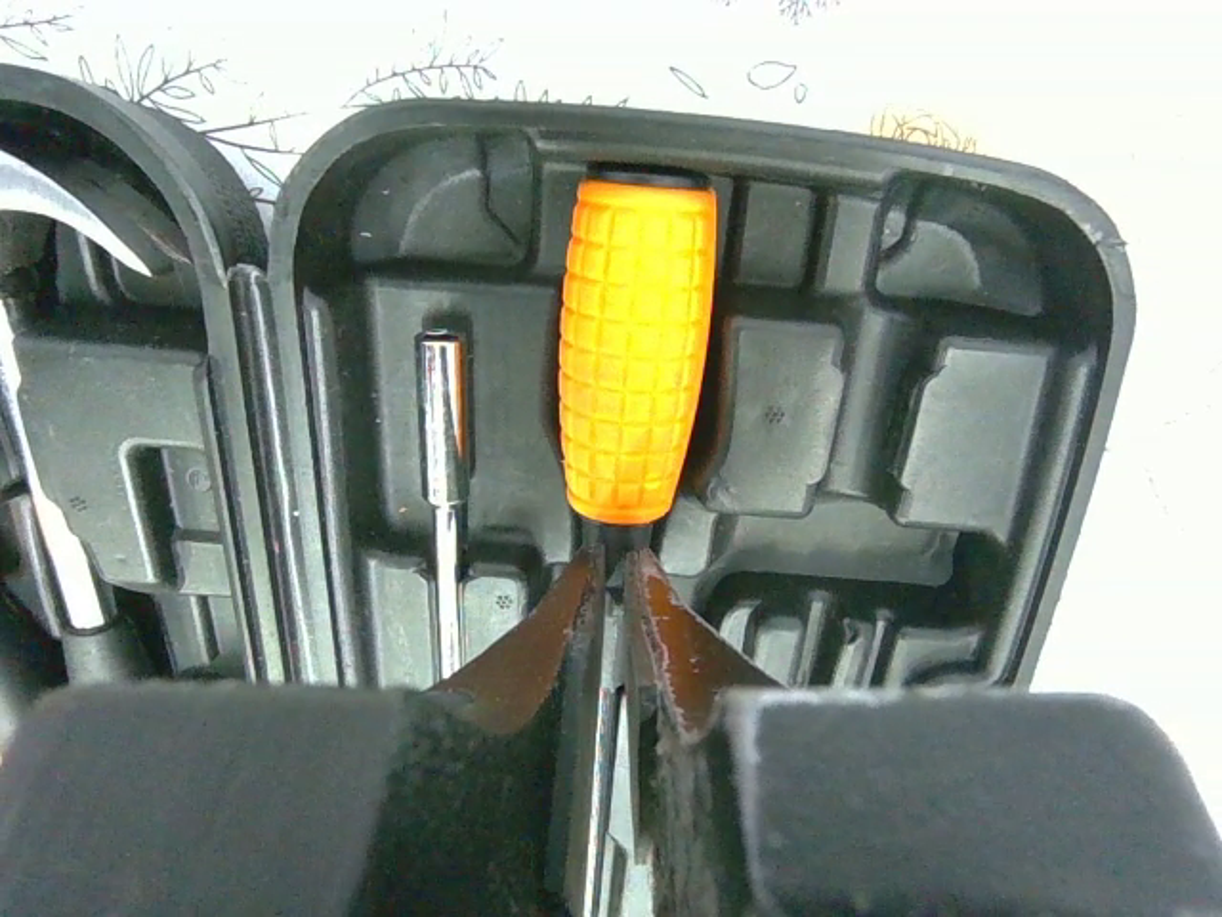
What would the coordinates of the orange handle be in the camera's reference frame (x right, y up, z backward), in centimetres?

(0.4, 3.8, -13.1)

